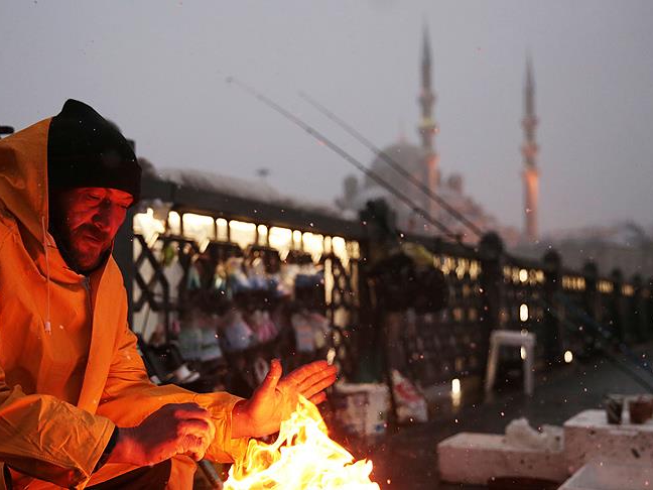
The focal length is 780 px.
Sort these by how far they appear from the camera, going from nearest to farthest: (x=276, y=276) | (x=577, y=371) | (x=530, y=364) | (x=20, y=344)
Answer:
(x=20, y=344) → (x=276, y=276) → (x=530, y=364) → (x=577, y=371)

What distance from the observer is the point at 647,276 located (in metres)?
33.6

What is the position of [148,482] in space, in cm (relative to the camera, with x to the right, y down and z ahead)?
(-65, 86, 283)

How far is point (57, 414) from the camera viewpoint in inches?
84.3

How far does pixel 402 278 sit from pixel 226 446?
5.50 m

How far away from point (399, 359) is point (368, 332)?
133 cm

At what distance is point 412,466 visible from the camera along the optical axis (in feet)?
20.5

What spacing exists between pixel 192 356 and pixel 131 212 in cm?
133

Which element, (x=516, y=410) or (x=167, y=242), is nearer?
(x=167, y=242)

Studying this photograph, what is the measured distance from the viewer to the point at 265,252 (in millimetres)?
7225

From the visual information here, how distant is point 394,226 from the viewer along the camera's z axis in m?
9.03

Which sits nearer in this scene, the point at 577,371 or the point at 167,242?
the point at 167,242

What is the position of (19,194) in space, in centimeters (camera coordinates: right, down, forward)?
(-94, -16, 236)

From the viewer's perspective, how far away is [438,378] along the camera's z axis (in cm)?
1212

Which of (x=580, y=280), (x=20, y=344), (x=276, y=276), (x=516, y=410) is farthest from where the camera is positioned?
(x=580, y=280)

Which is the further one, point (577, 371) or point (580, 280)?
point (580, 280)

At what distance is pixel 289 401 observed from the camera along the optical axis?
9.27 feet

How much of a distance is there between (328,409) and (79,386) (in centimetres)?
424

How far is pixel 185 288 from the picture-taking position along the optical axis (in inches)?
244

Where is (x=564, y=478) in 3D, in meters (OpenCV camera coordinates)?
(1.57, 1.54, 5.25)

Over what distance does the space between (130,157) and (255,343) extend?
14.1ft

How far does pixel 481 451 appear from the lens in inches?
220

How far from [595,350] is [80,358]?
17.0m
